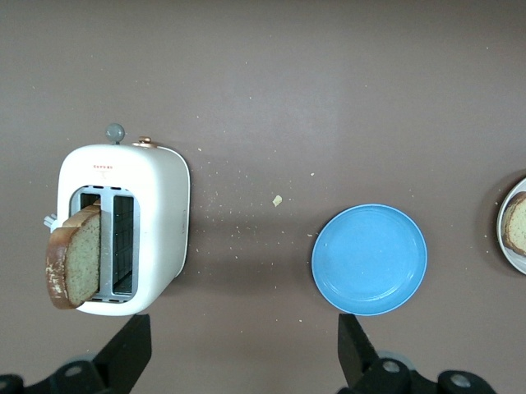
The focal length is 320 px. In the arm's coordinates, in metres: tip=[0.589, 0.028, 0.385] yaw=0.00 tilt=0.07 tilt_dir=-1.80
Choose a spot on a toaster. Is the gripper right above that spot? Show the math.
Toaster: at (140, 180)
Spot straight below the gripper: (263, 202)
Offset right in the image ~ -0.145 m
Offset up in the image ~ 0.054 m
Image right, in the arm's axes = (cos(yaw), sin(yaw)) = (cos(0.00), sin(0.00)) = (1.000, 0.000)
Image up, in the arm's axes = (-sin(yaw), cos(yaw)) = (0.000, 1.000)
Move = offset right * image right + offset up * image up = -0.145 * (1.000, 0.000) + 0.054 * (0.000, 1.000) = (-0.145, 0.054) m
New position = tip + move = (0.589, 0.028) + (-0.145, 0.054) = (0.444, 0.082) m
Distance to move = sqrt((-0.145)**2 + 0.054**2) = 0.155 m
Lined up (within 0.02 m)? 0.155 >= 0.02, so no
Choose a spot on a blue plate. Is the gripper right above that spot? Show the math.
Blue plate: at (370, 254)
Spot straight below the gripper: (263, 202)
Offset right in the image ~ 0.186 m
Offset up in the image ~ -0.096 m
Image right, in the arm's axes = (cos(yaw), sin(yaw)) = (cos(0.00), sin(0.00)) = (1.000, 0.000)
Image up, in the arm's axes = (-sin(yaw), cos(yaw)) = (0.000, 1.000)
Move = offset right * image right + offset up * image up = 0.186 * (1.000, 0.000) + (-0.096) * (0.000, 1.000) = (0.186, -0.096) m
New position = tip + move = (0.589, 0.028) + (0.186, -0.096) = (0.775, -0.068) m
Distance to move = sqrt(0.186**2 + (-0.096)**2) = 0.209 m
Lined up (within 0.02 m)? 0.209 >= 0.02, so no
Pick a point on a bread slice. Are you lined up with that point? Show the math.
Bread slice: at (74, 246)
Spot straight below the gripper: (263, 202)
Offset right in the image ~ -0.201 m
Offset up in the image ~ -0.012 m
Image right, in the arm's axes = (cos(yaw), sin(yaw)) = (cos(0.00), sin(0.00)) = (1.000, 0.000)
Image up, in the arm's axes = (-sin(yaw), cos(yaw)) = (0.000, 1.000)
Move = offset right * image right + offset up * image up = -0.201 * (1.000, 0.000) + (-0.012) * (0.000, 1.000) = (-0.201, -0.012) m
New position = tip + move = (0.589, 0.028) + (-0.201, -0.012) = (0.388, 0.016) m
Distance to move = sqrt((-0.201)**2 + (-0.012)**2) = 0.201 m
Lined up (within 0.02 m)? 0.201 >= 0.02, so no
